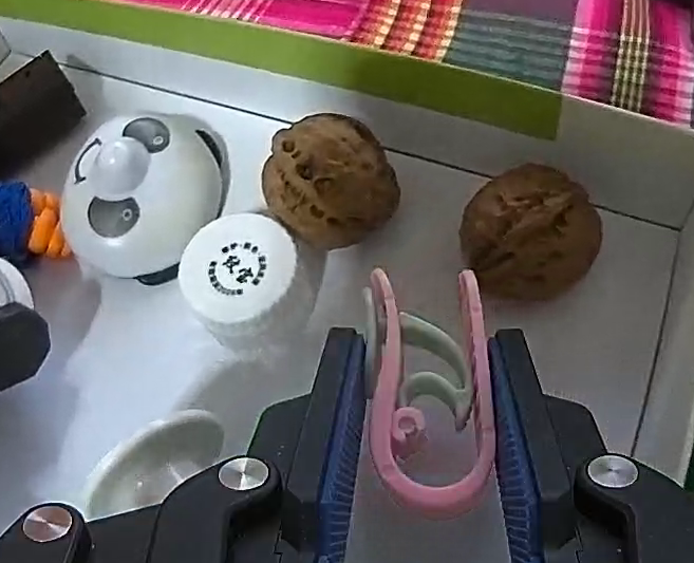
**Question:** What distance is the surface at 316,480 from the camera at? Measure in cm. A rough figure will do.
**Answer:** 8 cm

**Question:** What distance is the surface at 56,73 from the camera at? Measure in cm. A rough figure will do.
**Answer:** 17 cm

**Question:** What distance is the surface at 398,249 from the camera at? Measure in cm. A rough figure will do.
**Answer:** 15 cm

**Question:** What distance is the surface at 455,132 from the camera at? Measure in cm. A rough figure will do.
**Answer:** 15 cm

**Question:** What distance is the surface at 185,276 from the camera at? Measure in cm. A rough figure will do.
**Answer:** 14 cm

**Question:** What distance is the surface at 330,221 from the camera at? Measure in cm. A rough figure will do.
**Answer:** 14 cm

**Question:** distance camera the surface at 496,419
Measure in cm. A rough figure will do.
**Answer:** 10 cm

